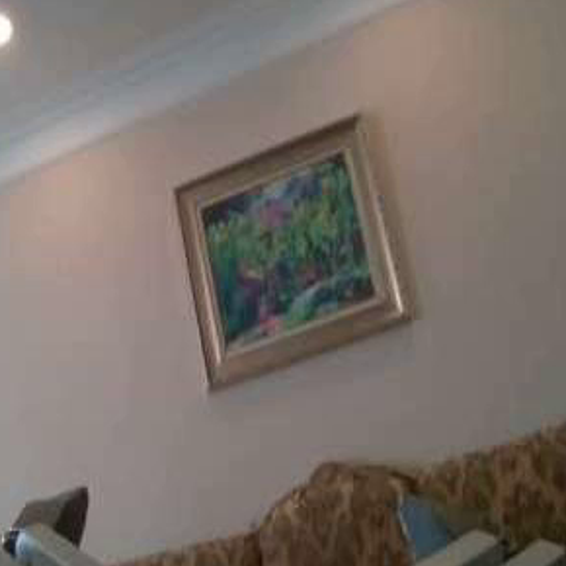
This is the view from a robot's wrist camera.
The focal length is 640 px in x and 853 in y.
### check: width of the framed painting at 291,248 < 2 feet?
no

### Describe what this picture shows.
A tilted view of a pale wall with a framed, colourful painting hanging above a patterned brown and gold sofa, with parts of a gripper along the bottom edge.

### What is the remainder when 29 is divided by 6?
The remainder is 5.

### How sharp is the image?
It is rather soft and grainy, with little fine detail.

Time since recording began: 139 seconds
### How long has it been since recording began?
It has been 139 seconds since recording began.

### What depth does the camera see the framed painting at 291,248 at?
8.3 feet

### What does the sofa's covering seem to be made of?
It seems to be made of patterned fabric.

